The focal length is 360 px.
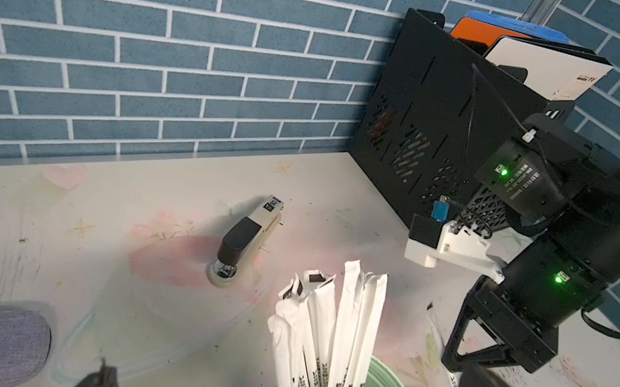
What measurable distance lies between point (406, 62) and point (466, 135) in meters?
0.149

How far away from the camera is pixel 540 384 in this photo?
52.2cm

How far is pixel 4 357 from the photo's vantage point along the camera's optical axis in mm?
305

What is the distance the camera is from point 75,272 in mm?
392

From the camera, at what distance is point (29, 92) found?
1.403 ft

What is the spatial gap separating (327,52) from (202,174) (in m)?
0.273

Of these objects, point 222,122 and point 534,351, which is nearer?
point 534,351

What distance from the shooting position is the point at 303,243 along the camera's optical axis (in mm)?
541

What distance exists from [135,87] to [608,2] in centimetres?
78.8

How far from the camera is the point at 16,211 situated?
41.3 cm

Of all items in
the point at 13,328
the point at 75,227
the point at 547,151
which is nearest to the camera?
the point at 547,151

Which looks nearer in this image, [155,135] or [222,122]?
[155,135]

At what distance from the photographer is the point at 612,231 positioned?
0.274m

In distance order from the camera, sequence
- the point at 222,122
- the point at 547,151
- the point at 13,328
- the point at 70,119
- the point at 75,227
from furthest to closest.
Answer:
the point at 222,122 → the point at 70,119 → the point at 75,227 → the point at 13,328 → the point at 547,151

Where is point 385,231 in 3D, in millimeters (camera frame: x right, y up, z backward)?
(125, -59, -625)

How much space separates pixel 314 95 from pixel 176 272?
14.21 inches

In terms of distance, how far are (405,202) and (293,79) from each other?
0.270 metres

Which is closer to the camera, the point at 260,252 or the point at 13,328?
the point at 13,328

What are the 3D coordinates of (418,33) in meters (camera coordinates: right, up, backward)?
(0.162, 0.227, -0.548)

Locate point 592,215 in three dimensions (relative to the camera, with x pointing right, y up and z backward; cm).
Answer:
(20.5, -1.4, -28.0)

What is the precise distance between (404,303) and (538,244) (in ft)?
0.809

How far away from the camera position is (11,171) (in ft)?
1.465

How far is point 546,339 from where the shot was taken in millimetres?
307
